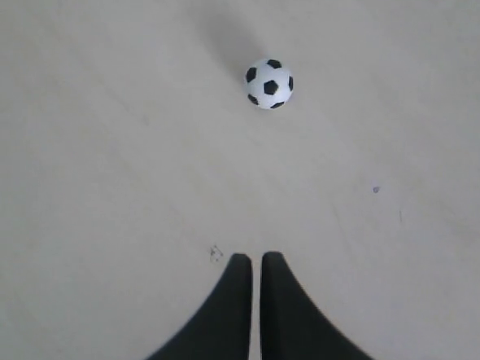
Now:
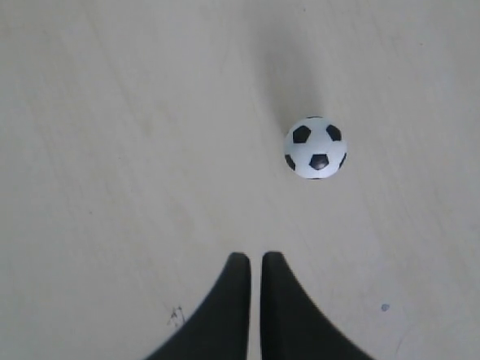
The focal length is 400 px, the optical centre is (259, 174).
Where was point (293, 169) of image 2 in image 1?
[257, 104]
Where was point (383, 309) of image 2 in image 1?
[375, 191]
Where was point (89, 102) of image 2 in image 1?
[100, 120]
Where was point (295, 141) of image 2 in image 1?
[248, 80]
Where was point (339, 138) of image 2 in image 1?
[280, 66]
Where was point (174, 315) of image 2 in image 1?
[213, 253]
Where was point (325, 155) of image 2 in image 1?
[272, 81]
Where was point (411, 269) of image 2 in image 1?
[384, 151]
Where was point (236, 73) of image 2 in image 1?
[196, 58]
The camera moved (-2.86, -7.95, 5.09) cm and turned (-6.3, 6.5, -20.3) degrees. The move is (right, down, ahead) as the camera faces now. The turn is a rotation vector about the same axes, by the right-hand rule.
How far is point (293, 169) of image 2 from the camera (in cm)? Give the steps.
In image 1: (257, 104)
Lens distortion: small
Without the rotation = (257, 104) rotated by (6.3, -6.5, 20.3) degrees = (245, 54)
Shift in y = 54 - 169 = -115 px
Pixels from centre = 54 - 174 = -120 px
Depth = (focal length * move down - pixels from centre * move ahead) / shift = (400 * (-7.95) - (-120) * 5.09) / (-115) = (-3180 - (-610.8)) / (-115) = -2569.2 / (-115) = 22.3 cm
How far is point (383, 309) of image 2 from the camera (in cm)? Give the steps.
In image 1: (375, 191)
Lens distortion: small
Without the rotation = (375, 191) rotated by (6.3, -6.5, 20.3) degrees = (323, 178)
Shift in y = 178 - 309 = -131 px
Pixels from centre = 178 - 174 = 4 px
Depth = (focal length * move down - pixels from centre * move ahead) / shift = (400 * (-7.95) - 4 * 5.09) / (-131) = (-3180 - 20.36) / (-131) = -3200.36 / (-131) = 24.4 cm
